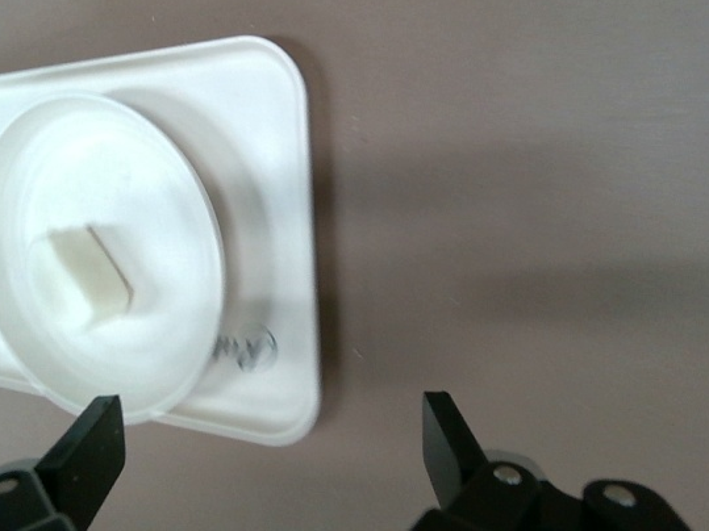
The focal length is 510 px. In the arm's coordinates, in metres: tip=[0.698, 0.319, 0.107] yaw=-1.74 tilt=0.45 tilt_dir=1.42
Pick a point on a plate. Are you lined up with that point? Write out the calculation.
Plate: pixel (80, 162)
Where the gripper would land: (372, 311)
Offset right in the image ≈ -0.183 m
Offset up in the image ≈ 0.076 m
Image right, in the arm's axes = (cos(yaw), sin(yaw)) = (cos(-1.74), sin(-1.74)) = (-0.168, -0.986)
Image up, in the arm's axes = (-sin(yaw), cos(yaw)) = (0.986, -0.168)
Move = offset right × image right + offset up × image up = -0.183 × (-0.168, -0.986) + 0.076 × (0.986, -0.168) = (0.106, 0.168) m
New position = tip + move = (0.698, 0.319) + (0.106, 0.168) = (0.804, 0.487) m
Distance to move = √(0.106² + 0.168²) = 0.199 m
Lined up (within 0.02 m)? 0.199 ≥ 0.02, so no
